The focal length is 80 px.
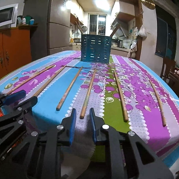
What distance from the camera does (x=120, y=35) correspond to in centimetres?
224.0

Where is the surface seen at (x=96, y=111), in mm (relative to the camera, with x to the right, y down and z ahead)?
(12, 37, 141)

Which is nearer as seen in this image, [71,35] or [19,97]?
[19,97]

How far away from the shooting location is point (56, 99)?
0.16 meters

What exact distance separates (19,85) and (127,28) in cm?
266.8

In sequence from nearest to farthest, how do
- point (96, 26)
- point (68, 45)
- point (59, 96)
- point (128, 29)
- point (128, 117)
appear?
point (128, 117) → point (59, 96) → point (68, 45) → point (128, 29) → point (96, 26)

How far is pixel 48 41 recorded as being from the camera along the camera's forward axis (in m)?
0.80

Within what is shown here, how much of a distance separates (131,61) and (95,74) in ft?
1.57

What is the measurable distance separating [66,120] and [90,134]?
0.139ft

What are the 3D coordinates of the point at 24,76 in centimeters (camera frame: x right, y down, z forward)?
(-23.9, -4.8, 24.1)

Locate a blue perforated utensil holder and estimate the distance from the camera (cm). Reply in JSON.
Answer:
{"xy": [95, 48], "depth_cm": 36.9}

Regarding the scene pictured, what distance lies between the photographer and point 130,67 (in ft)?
1.35

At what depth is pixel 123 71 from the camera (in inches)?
13.39

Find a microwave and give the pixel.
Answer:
[1, 18]

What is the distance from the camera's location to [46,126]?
11.8 cm

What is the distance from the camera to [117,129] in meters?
0.11

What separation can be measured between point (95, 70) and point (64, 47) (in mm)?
1116

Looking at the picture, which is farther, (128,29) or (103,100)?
(128,29)

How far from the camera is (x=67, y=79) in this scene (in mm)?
233
